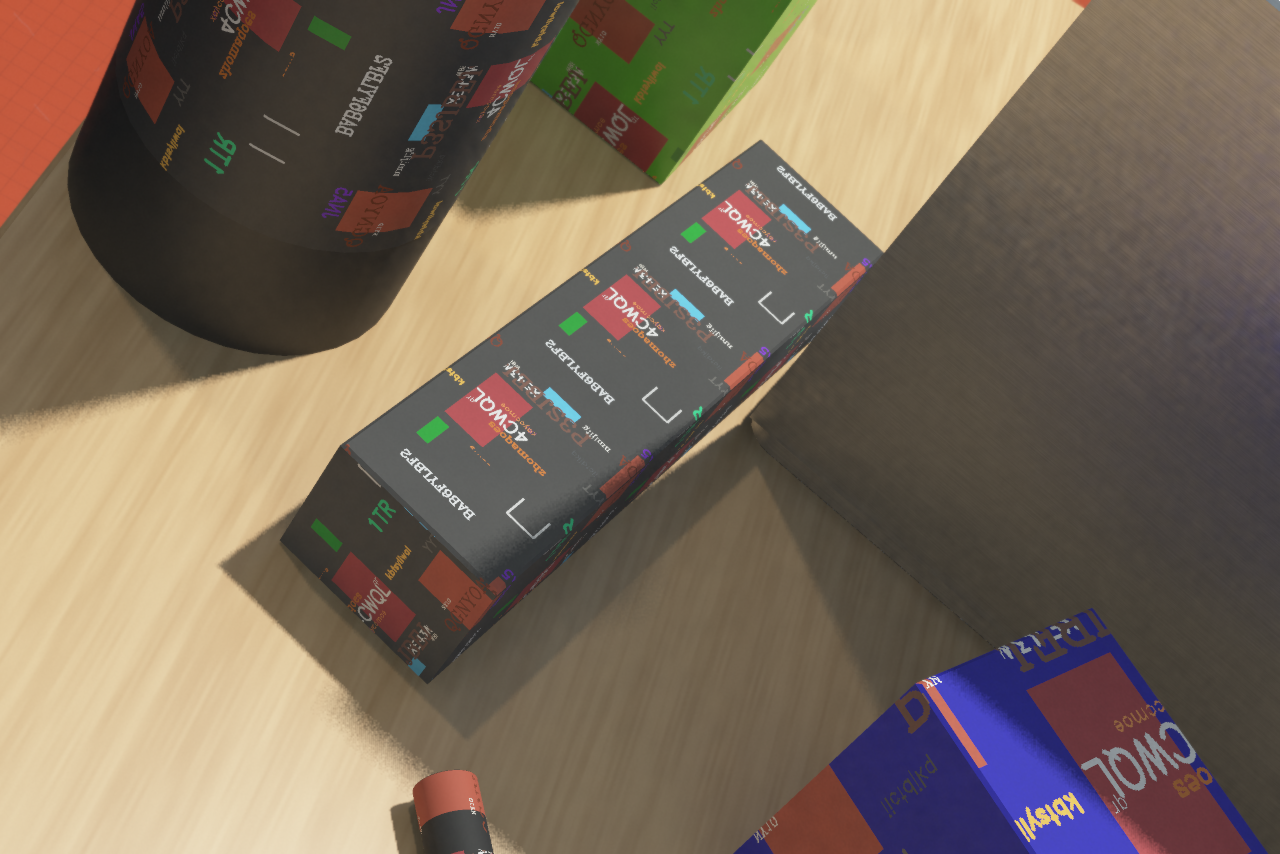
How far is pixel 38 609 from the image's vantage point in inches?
18.68

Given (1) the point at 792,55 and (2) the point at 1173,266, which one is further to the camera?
(1) the point at 792,55

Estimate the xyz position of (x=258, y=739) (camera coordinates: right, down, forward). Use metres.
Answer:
(-0.081, 0.067, 0.481)

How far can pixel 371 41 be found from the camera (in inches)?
18.51

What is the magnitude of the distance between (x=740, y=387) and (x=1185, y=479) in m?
0.12

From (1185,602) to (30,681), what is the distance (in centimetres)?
26.9

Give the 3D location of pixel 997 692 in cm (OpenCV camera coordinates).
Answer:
(7.3, 5.4, 46.0)

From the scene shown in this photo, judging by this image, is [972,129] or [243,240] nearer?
[243,240]

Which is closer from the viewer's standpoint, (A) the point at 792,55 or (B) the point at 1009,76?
(A) the point at 792,55

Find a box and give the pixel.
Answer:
(574, 409)

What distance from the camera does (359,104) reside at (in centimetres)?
48.3

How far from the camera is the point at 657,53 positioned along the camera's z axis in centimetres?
63.1

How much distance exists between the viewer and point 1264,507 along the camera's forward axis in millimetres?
503

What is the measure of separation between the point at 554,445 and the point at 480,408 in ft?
0.06

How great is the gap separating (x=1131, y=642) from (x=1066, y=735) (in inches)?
4.36

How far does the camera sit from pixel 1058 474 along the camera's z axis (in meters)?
0.54

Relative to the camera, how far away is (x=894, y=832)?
1.524ft

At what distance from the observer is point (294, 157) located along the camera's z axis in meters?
0.49
